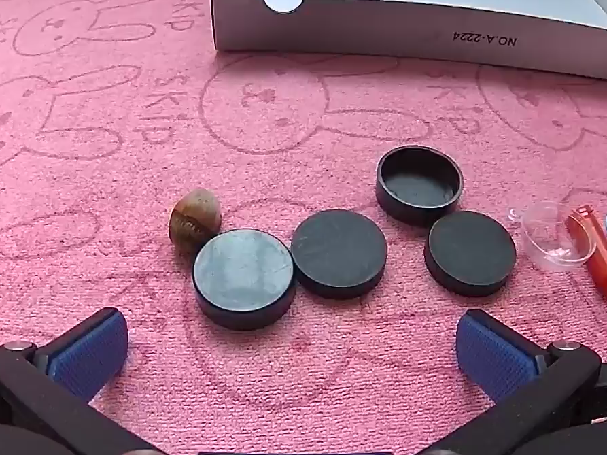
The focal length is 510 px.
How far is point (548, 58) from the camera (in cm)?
26.7
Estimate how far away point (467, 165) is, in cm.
21.6
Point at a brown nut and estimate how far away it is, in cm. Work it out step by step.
Pixel: (195, 219)
Edge pixels: (172, 243), (217, 198)
Apparent size = √((217 − 172)² + (243 − 198)²) = 64 px
True size ≈ 2.3 cm
Depth = focal length × true size / apparent size = 510 × 2.3 / 64 = 18.3 cm
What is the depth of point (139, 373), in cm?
14.9
